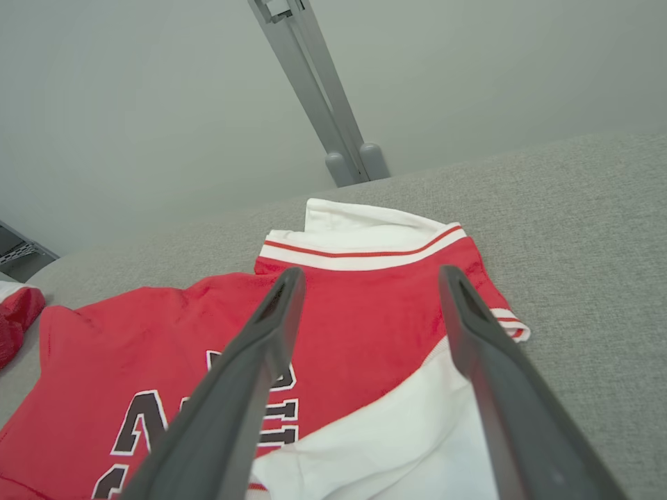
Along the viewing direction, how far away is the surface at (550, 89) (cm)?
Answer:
approximately 49.2 centimeters
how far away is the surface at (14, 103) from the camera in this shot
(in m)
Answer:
approximately 0.670 meters
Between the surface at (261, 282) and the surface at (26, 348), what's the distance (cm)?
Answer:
approximately 32.3 centimeters
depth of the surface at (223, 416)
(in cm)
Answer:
approximately 6.5 centimeters
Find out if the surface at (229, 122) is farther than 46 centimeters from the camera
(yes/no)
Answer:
yes
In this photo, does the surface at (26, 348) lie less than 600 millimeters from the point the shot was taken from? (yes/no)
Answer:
yes
